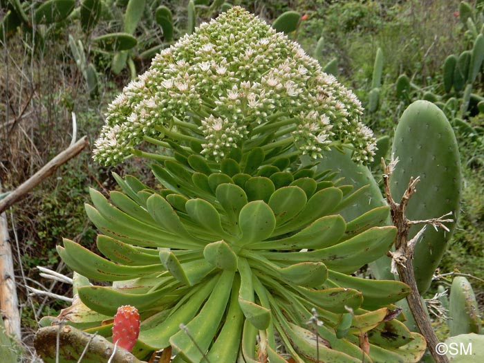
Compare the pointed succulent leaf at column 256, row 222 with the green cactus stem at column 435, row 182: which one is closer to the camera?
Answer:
I'd say the pointed succulent leaf.
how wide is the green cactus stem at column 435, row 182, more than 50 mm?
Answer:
yes
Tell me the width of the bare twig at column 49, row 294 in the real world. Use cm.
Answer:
Probably around 0.7 cm.
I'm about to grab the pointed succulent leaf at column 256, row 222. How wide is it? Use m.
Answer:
It measures about 0.051 m.
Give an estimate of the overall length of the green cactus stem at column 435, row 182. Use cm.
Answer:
About 34.8 cm, I think.
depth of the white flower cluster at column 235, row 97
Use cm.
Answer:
Around 127.2 cm.
